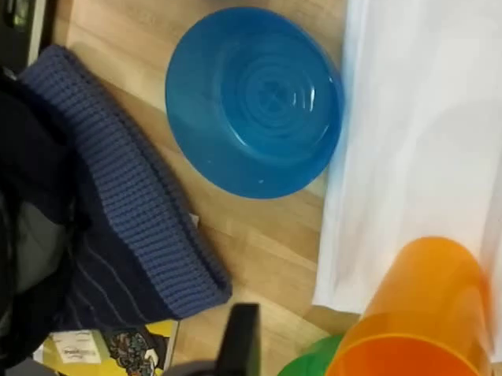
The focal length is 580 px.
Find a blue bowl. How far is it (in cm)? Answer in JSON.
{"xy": [254, 93], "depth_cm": 40.0}
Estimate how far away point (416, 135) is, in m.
0.377
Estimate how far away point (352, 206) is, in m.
0.409
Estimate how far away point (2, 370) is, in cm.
49.8
